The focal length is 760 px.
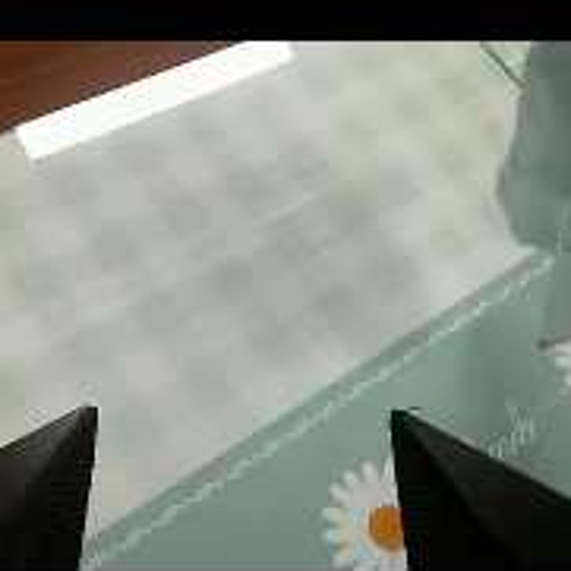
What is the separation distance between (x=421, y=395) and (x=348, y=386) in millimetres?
72

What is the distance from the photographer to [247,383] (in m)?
0.666

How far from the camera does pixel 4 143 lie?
2.294 feet

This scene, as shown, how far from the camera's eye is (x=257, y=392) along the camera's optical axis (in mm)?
664

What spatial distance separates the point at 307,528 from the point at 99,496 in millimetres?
172

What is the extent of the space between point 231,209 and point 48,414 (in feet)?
0.874

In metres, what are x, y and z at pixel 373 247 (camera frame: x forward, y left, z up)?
(0.772, -0.089, 0.038)

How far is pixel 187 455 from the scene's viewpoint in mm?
621

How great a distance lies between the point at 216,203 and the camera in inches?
29.17

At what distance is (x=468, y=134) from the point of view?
88.3cm

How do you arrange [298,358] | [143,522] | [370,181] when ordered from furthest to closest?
1. [370,181]
2. [298,358]
3. [143,522]

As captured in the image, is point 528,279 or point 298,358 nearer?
point 298,358

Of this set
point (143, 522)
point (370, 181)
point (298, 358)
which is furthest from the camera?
point (370, 181)

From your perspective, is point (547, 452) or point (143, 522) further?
point (547, 452)

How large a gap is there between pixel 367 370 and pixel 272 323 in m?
0.098

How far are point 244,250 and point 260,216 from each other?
4.4cm

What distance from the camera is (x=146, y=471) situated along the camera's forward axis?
605mm

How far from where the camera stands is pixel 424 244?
0.793 metres

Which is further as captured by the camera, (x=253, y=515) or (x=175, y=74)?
(x=175, y=74)

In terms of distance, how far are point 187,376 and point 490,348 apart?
0.307 m

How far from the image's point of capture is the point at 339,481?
64.7 centimetres

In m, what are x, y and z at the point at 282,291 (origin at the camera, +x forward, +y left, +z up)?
(0.718, 0.003, -0.006)

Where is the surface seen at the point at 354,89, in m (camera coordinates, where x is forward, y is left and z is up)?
(0.862, -0.077, 0.219)
